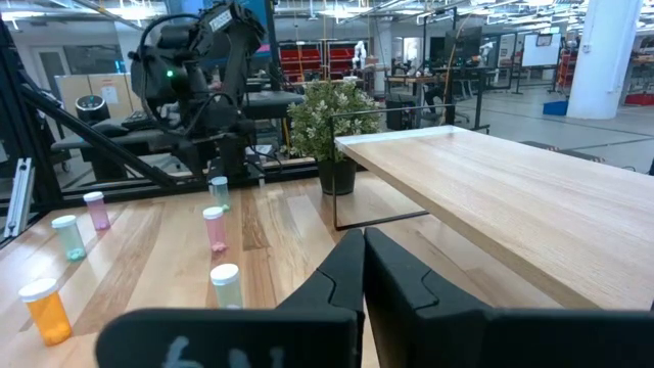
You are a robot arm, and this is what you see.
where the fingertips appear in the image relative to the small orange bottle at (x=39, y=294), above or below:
above
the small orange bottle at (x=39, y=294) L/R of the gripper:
left
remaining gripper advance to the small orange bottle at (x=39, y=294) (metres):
0.16
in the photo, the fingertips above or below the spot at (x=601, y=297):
above
